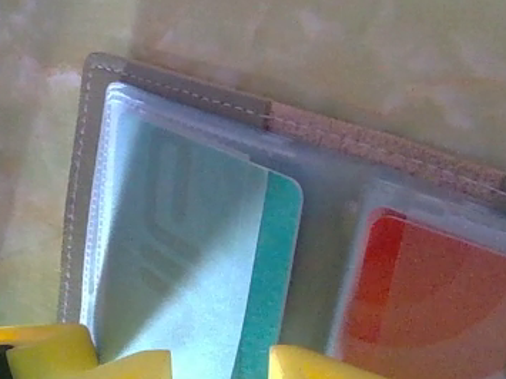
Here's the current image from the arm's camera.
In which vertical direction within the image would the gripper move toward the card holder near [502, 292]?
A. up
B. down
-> A
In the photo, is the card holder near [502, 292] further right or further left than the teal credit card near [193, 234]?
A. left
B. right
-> B
